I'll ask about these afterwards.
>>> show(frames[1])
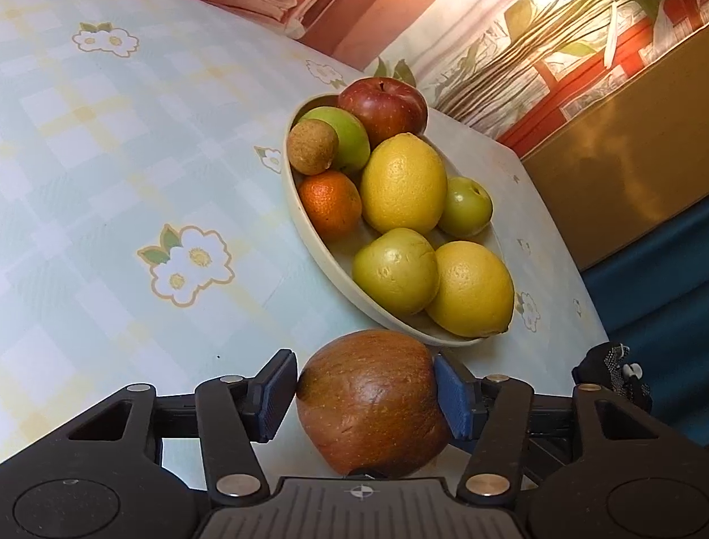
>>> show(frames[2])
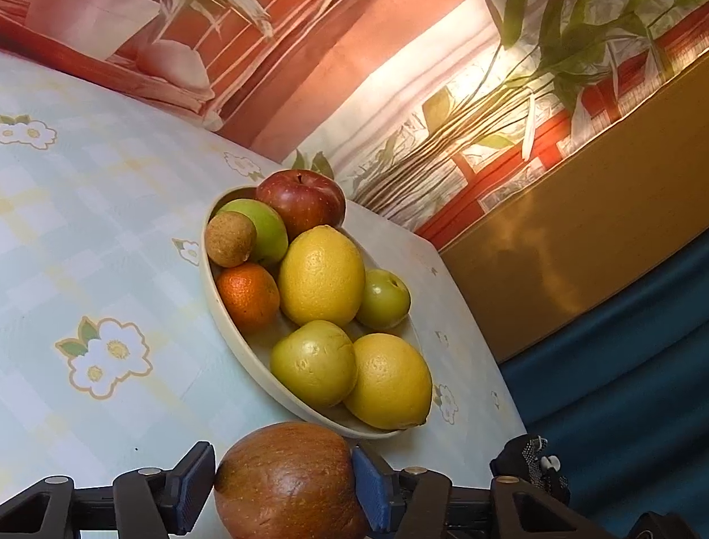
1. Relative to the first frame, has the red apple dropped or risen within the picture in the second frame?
dropped
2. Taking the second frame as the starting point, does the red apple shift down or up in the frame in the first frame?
up
